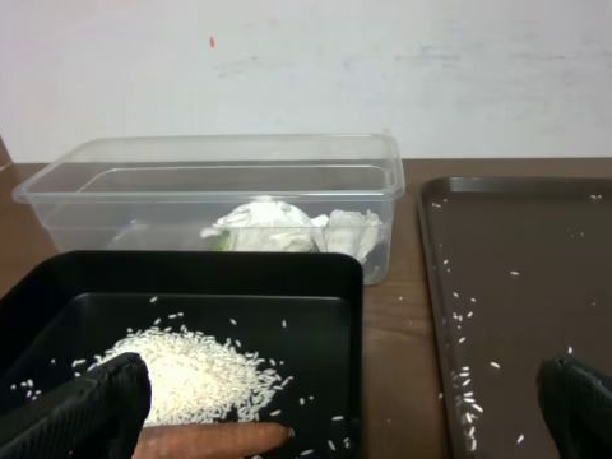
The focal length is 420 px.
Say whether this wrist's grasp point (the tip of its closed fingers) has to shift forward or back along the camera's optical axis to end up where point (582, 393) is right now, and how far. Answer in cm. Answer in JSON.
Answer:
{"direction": "back", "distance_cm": 2.0}

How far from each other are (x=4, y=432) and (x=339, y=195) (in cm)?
26.2

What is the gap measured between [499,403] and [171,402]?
0.21m

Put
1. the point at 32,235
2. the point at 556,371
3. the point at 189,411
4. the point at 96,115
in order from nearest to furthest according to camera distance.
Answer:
the point at 556,371, the point at 189,411, the point at 32,235, the point at 96,115

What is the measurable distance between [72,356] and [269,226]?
6.96 inches

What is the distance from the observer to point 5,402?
0.30m

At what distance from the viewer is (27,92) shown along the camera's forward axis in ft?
2.06

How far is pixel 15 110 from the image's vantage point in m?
0.65

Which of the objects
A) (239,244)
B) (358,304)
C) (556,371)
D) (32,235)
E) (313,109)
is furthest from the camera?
(313,109)

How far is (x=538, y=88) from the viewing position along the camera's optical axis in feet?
1.74

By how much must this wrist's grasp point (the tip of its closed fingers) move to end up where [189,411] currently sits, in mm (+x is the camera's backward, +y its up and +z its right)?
(-179, -84, -83)

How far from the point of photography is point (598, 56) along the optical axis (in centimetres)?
50.0

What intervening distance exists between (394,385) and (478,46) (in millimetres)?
447

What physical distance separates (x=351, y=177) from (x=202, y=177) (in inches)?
6.48

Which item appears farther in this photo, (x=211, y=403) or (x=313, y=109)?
(x=313, y=109)

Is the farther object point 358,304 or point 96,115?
point 96,115

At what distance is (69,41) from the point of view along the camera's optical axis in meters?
0.58

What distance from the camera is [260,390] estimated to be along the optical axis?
28.3 cm

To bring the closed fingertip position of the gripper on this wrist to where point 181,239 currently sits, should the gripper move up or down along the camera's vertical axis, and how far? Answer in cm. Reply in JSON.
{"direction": "up", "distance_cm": 2.6}

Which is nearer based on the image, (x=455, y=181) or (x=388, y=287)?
(x=388, y=287)

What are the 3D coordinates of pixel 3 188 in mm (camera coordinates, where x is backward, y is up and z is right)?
(-614, 58, -421)

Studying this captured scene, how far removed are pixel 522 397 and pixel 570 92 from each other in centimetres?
45.5

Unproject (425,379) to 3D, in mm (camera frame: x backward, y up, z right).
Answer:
(-280, -104, 83)

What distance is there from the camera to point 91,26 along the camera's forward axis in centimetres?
56.9

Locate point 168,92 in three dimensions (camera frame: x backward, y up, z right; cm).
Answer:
(-60.0, 19.3, -19.1)

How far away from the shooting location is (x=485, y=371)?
0.908 ft

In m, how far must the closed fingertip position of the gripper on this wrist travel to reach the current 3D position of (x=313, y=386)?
0.20
